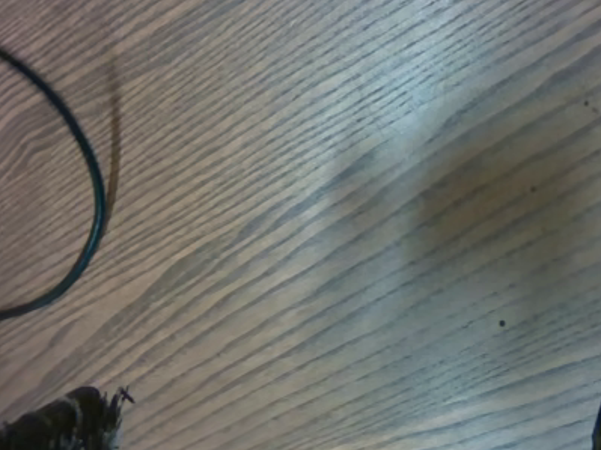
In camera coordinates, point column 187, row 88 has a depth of 22.9 cm.
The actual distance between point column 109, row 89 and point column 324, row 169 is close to 11.0 cm.
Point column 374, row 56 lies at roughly 20.1 cm from the camera.
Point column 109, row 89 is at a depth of 24.2 cm.
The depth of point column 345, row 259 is 22.2 cm.
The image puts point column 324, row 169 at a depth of 21.7 cm.
